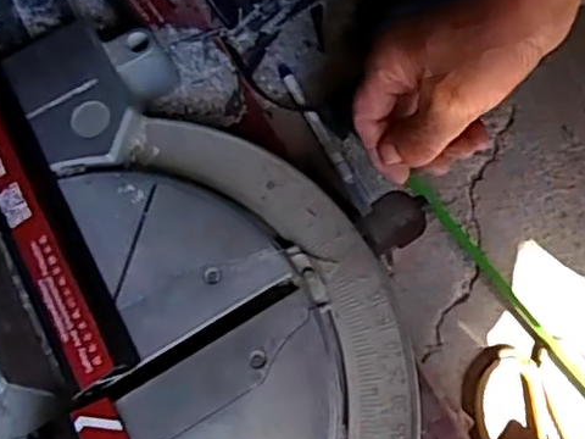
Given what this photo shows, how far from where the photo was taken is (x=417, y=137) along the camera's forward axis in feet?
1.31

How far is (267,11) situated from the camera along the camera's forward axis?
0.61 metres

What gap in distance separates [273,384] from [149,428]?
0.07m

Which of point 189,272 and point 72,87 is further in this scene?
point 72,87

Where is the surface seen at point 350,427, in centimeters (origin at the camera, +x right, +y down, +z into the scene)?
(3.4, 11.7, 42.6)

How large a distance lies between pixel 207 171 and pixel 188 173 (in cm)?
1.3

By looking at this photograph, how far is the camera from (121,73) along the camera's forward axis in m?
0.50

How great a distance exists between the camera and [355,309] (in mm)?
443

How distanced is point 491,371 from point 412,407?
0.337 ft

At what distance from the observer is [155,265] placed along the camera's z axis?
17.59 inches

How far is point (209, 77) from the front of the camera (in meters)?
0.56

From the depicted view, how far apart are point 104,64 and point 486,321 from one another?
323 millimetres

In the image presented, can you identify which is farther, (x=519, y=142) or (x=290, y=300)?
(x=519, y=142)

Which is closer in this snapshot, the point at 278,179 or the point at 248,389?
the point at 248,389

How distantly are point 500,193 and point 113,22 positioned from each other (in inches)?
13.37

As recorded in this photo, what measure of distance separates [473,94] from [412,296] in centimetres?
20.7

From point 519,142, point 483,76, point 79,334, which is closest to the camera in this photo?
point 483,76

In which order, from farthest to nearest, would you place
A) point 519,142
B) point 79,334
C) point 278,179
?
point 519,142, point 278,179, point 79,334

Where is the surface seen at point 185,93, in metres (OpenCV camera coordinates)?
(-0.082, -0.098, 0.554)

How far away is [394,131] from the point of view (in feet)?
1.41

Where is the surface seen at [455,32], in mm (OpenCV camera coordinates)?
(84, -97, 364)

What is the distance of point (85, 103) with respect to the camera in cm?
48.2

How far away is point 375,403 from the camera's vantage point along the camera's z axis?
42.7cm
